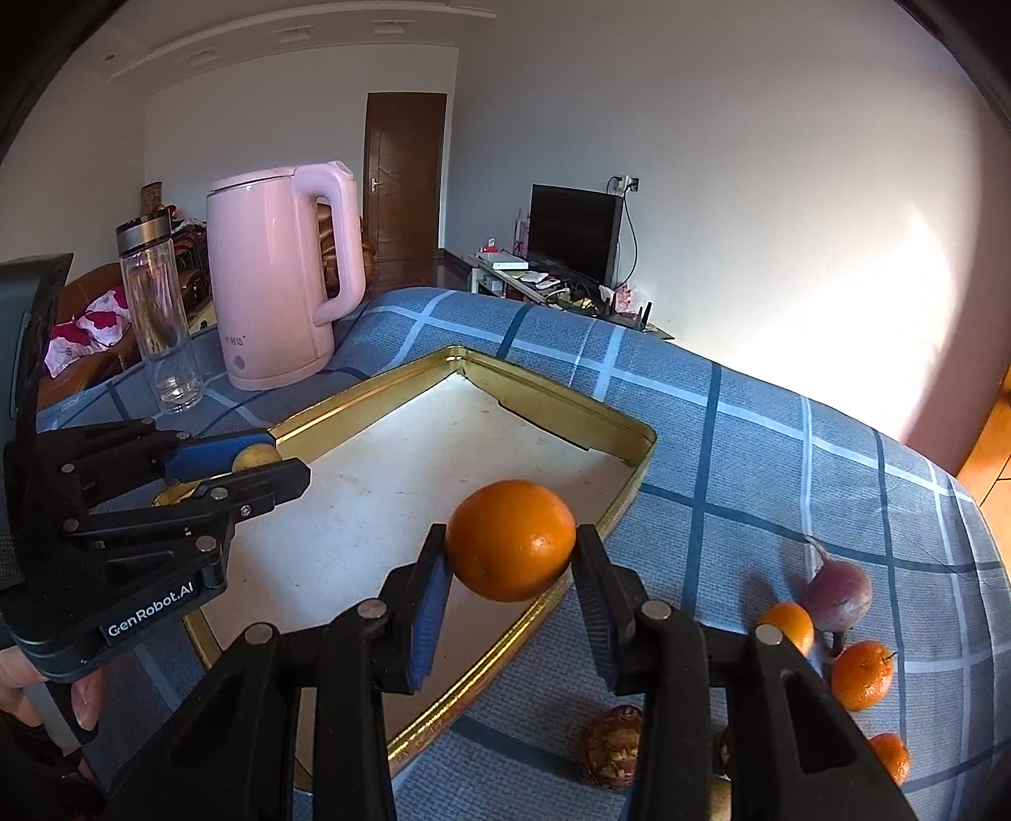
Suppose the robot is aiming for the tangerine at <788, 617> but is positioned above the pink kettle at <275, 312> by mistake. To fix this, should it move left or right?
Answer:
Right
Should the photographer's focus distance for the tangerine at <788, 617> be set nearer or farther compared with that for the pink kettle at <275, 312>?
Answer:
Nearer
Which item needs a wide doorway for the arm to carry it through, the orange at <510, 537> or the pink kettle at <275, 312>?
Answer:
The pink kettle
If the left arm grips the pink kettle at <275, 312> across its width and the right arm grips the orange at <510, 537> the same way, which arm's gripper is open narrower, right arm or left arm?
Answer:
Right arm
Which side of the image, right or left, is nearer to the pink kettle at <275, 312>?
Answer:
Left
